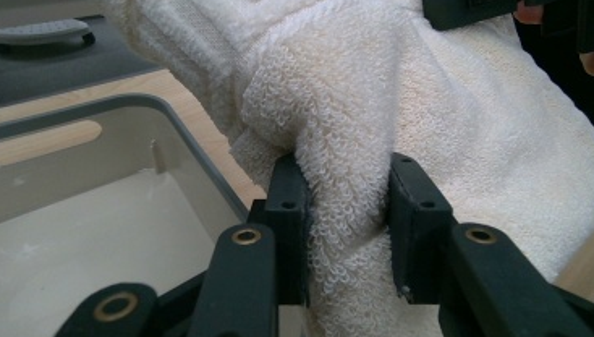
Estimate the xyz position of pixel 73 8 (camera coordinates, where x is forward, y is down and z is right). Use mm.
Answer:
(1203, -545, -762)

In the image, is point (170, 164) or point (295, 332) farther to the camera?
point (170, 164)

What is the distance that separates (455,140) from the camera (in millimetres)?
112

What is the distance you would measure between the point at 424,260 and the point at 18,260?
13.11 inches

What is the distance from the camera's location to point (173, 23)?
0.10m

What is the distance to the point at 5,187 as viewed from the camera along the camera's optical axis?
296 millimetres

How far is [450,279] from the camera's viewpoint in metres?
0.07

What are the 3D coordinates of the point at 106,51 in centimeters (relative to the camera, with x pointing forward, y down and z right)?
(165.4, -55.1, -89.4)

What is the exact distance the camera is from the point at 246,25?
9.0 centimetres

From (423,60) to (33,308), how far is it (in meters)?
0.31

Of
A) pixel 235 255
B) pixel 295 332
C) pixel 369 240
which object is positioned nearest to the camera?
pixel 235 255

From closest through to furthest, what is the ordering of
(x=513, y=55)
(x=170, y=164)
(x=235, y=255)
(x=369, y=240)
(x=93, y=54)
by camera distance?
(x=235, y=255)
(x=369, y=240)
(x=513, y=55)
(x=170, y=164)
(x=93, y=54)

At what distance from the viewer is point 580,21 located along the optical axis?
15.5 centimetres

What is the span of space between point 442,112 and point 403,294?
0.200 feet

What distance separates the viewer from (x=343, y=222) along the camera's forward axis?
86 millimetres

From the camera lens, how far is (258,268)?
0.198 feet

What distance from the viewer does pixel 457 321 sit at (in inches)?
2.62

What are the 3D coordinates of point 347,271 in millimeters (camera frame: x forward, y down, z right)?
(85, 25, 12)

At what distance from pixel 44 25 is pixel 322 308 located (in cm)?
193.6

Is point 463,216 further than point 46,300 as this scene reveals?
No

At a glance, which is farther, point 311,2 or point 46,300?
point 46,300

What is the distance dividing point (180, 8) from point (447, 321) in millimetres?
99

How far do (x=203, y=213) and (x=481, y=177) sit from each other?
247 mm
